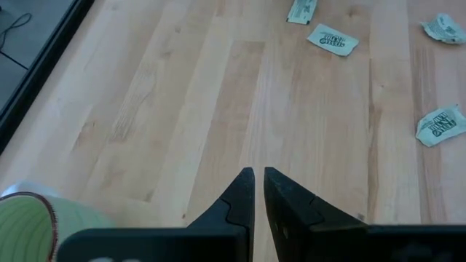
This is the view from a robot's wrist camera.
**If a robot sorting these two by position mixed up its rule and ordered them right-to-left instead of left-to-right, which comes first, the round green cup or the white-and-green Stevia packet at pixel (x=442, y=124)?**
The white-and-green Stevia packet.

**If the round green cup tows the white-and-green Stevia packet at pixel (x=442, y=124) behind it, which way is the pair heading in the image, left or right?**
Left.

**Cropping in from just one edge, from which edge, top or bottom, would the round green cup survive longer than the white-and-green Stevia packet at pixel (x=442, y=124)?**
Top.

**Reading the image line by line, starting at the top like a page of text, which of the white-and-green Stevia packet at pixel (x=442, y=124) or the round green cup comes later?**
The round green cup.

